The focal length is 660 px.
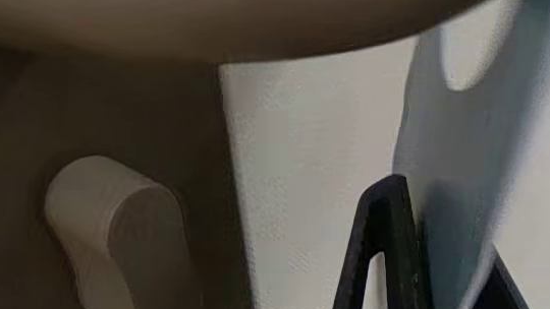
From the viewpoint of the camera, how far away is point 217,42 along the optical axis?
7.3 cm

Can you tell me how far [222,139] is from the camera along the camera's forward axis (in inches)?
5.72

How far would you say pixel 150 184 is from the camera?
0.362 ft

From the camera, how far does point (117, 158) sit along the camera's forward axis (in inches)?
4.92

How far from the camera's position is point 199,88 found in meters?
0.136

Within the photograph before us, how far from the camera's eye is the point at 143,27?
7.2 centimetres

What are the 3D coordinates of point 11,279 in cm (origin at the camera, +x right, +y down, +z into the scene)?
(-4.4, 2.1, 11.6)

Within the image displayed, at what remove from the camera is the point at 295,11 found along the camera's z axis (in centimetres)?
7.1

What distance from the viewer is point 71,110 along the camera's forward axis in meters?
0.116

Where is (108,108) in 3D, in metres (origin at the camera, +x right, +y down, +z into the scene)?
(-0.028, -0.008, 0.121)

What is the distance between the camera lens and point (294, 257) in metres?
0.203
